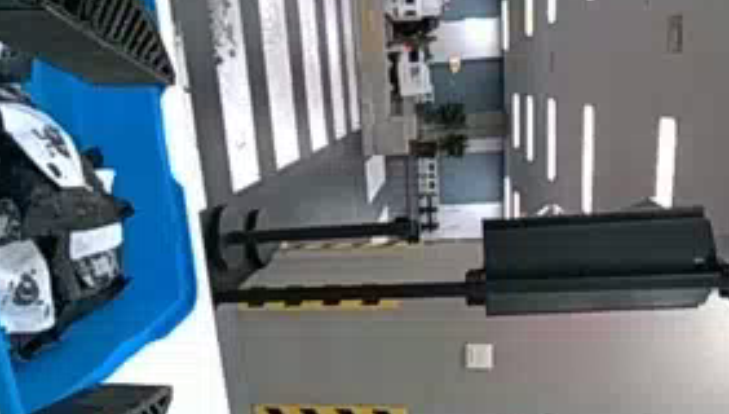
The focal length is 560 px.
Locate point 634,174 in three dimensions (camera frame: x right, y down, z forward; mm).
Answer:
(2433, -289, 5007)

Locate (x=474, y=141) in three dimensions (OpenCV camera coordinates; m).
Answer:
(2.412, -1.437, 12.343)

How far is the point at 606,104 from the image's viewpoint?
590.7 centimetres

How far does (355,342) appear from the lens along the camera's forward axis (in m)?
2.71

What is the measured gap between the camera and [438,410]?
272.5 centimetres

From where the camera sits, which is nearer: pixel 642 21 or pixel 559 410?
pixel 559 410

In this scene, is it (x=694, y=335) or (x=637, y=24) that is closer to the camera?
(x=694, y=335)

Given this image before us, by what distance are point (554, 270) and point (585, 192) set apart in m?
5.13

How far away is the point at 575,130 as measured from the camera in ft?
23.48

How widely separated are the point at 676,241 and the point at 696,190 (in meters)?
2.40

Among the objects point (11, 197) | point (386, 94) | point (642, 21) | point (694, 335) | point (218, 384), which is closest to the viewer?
point (11, 197)

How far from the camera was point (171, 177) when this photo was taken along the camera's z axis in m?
0.51

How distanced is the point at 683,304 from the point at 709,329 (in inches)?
33.79

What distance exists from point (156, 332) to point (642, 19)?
5380mm

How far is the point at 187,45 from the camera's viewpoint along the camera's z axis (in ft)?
7.91

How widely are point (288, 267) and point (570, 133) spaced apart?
5.36 m

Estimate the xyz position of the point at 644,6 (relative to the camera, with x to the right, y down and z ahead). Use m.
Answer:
(2.381, -1.701, 4.775)

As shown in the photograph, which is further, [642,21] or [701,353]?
[642,21]

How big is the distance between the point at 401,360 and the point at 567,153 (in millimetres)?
5527

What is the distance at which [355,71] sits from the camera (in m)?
6.80

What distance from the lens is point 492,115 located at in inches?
479.06

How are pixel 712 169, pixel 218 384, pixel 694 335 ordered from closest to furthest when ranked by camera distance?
1. pixel 218 384
2. pixel 694 335
3. pixel 712 169

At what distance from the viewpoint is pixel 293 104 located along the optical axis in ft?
13.04
